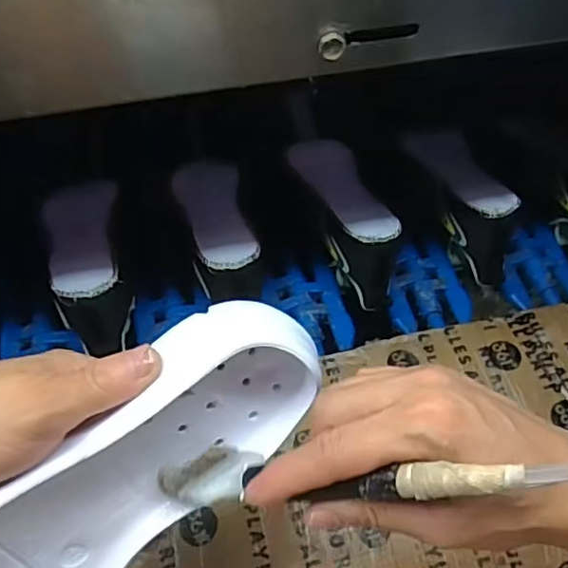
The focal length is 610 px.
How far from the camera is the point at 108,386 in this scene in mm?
293

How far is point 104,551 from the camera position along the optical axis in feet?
1.062

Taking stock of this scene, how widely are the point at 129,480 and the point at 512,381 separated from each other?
0.409 meters

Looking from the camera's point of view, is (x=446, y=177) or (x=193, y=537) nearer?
(x=193, y=537)

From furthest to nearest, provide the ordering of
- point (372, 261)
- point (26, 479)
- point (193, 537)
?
point (372, 261) > point (193, 537) > point (26, 479)

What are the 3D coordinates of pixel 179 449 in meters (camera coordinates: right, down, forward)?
(-0.057, 0.090, 0.330)

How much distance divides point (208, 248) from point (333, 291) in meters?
0.166

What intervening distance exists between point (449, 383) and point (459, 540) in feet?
0.218

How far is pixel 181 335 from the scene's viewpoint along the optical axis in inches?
12.69

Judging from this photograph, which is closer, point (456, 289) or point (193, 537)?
point (193, 537)

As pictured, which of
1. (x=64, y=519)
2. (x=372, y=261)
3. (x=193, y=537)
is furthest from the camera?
(x=372, y=261)

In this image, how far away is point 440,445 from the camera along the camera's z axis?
23.4 cm

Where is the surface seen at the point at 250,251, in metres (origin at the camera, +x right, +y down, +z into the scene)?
(-0.033, -0.032, 0.608)

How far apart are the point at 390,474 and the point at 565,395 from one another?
1.366 ft

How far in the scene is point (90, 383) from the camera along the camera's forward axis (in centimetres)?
29.0

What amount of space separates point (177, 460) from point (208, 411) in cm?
3.1

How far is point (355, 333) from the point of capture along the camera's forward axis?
66.7 centimetres

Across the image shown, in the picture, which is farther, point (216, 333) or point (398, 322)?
point (398, 322)

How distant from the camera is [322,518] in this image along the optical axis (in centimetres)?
26.4

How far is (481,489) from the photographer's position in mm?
216

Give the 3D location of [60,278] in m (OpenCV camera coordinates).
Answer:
(-0.210, -0.004, 0.585)

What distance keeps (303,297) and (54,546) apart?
41.2cm

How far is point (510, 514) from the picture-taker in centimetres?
23.8
